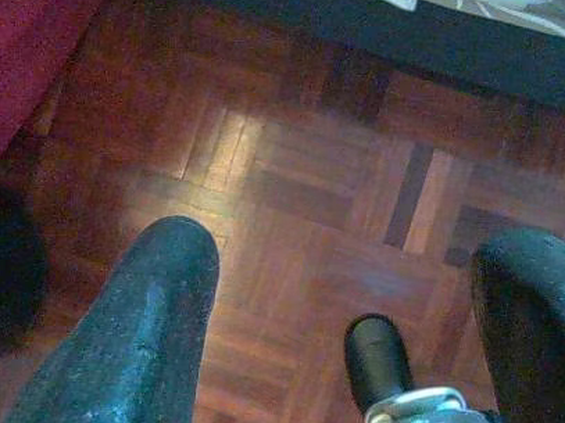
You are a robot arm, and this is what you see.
the point at (42, 304) depth estimate = 0.72 m
which nearer the point at (189, 364) vs the point at (60, 278) = The point at (189, 364)
the point at (129, 334) depth from viewpoint = 0.06 m
distance the point at (129, 334) to the point at (60, 278) = 0.71 m
nearest to cam (the point at (439, 300)|the point at (543, 257)) = The point at (543, 257)
